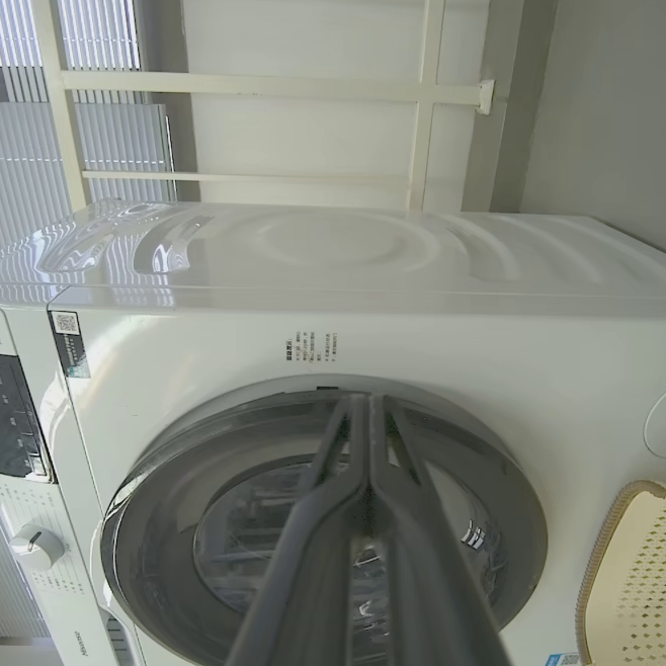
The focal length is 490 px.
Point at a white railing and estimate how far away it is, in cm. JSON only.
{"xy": [427, 93], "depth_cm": 105.9}
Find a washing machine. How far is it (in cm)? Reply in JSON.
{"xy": [162, 338], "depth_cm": 42.5}
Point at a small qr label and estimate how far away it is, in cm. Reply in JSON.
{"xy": [63, 318], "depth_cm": 42.0}
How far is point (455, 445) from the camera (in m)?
0.428
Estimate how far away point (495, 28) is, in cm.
104.7
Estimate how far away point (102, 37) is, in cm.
108.0
